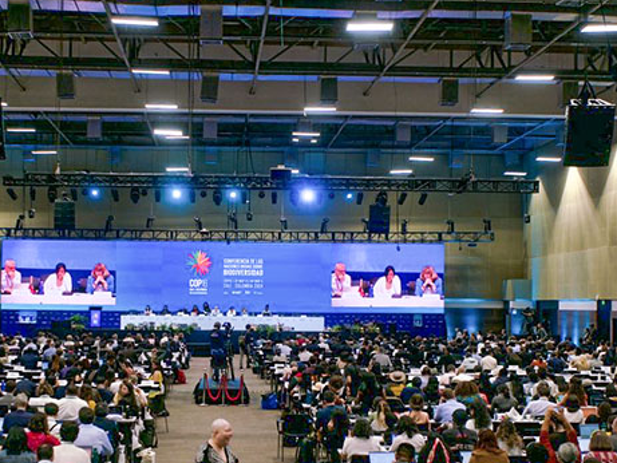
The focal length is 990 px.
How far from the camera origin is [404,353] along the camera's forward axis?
77.5ft

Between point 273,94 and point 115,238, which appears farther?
point 115,238

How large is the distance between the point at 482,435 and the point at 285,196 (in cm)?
3046

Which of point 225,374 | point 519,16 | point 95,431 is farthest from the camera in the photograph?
point 225,374

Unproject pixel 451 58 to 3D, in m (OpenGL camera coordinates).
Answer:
(3.22, 3.91, -22.71)

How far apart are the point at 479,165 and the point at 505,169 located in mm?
1034

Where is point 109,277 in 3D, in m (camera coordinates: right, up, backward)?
(-7.45, -1.73, -36.40)

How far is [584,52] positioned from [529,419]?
1234cm

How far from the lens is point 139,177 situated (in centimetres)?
3097

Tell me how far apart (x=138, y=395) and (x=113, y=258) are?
72.8 feet

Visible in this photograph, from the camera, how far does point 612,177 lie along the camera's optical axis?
2938 centimetres

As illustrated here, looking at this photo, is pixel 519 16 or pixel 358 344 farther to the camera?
pixel 358 344

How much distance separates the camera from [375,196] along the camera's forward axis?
40.3 m

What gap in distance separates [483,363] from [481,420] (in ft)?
28.8

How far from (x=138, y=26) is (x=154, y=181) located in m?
11.2

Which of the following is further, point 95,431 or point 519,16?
point 519,16

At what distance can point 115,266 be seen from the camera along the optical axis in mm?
36549

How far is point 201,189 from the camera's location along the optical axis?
1368 inches

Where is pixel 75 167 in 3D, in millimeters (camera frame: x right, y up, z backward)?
(-9104, 2480, -38170)

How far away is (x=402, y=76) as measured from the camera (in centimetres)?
2415

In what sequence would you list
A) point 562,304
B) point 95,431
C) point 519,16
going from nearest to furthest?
point 95,431 → point 519,16 → point 562,304

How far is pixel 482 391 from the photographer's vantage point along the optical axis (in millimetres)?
16145

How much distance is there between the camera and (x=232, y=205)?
1541 inches
